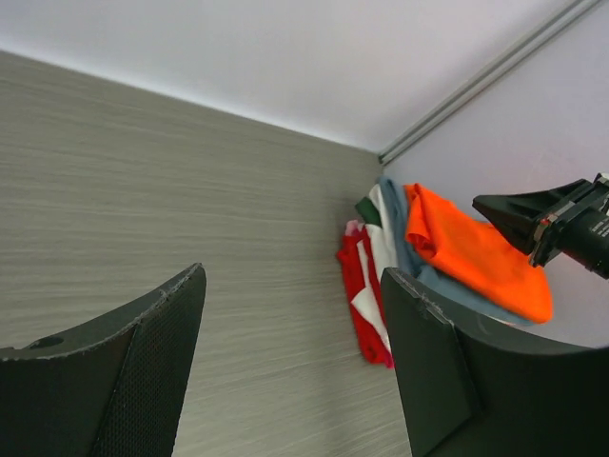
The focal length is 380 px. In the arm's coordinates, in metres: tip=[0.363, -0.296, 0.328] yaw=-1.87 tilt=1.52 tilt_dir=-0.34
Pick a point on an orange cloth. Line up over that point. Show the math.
Orange cloth: at (466, 248)
Spot straight below the gripper: (115, 405)
Offset right in the picture ≈ 0.364 m
Offset up in the picture ≈ 0.211 m
Picture right, in the arm's axes = (cos(yaw), sin(yaw)) = (cos(-1.87), sin(-1.87)) = (-0.295, -0.956)
Picture up, in the arm's axes = (-sin(yaw), cos(yaw)) = (0.956, -0.295)
Move = offset right × picture right + offset up × picture up = 0.364 × (-0.295, -0.956) + 0.211 × (0.956, -0.295) = (0.094, -0.410) m
Target = tip + move = (0.363, -0.296) + (0.094, -0.410) = (0.457, -0.706) m
Distance to move = √(0.094² + (-0.410)²) = 0.421 m
Lined up before moving (within 0.02 m)? 0.421 ≥ 0.02, so no
